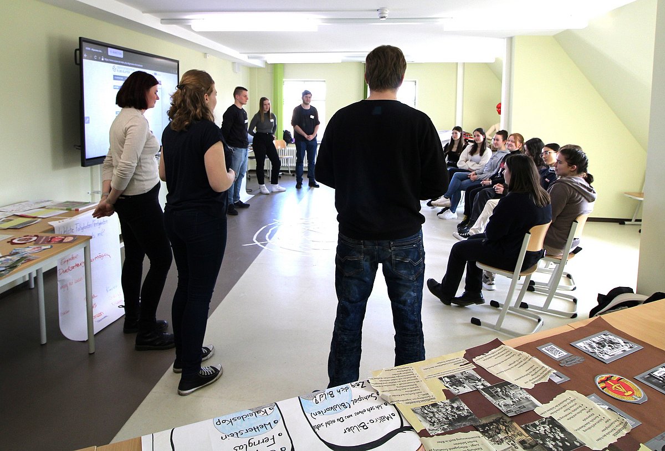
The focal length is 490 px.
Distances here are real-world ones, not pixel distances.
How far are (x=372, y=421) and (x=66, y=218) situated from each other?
102 inches

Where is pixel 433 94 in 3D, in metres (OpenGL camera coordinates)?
(2.30, 3.00, -11.26)

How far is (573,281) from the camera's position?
159 inches

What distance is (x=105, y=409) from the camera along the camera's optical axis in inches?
88.3

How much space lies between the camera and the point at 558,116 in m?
6.66

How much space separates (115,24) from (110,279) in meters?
3.29

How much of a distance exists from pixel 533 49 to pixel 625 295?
5060 mm

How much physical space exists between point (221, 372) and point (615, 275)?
3.54 meters

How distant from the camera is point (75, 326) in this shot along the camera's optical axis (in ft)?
9.45

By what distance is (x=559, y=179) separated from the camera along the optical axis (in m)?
3.54

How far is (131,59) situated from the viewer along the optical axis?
506 centimetres

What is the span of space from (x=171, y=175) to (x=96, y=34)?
3633mm

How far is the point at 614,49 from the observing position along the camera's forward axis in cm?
539

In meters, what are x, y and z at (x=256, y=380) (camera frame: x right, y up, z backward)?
(-0.39, -0.79, -2.49)

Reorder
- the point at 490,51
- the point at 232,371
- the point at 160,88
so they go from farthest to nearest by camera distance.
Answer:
the point at 490,51
the point at 160,88
the point at 232,371

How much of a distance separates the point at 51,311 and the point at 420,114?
9.57 feet

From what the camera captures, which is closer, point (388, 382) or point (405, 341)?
point (388, 382)

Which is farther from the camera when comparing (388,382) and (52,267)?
(52,267)

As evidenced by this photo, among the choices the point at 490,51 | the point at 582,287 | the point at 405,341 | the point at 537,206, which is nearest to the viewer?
the point at 405,341

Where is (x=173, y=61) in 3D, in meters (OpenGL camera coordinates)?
(-1.98, 2.04, -6.11)

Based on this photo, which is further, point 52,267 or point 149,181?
point 52,267

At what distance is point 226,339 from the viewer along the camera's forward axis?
9.70 ft

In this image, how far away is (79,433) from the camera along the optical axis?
206 cm
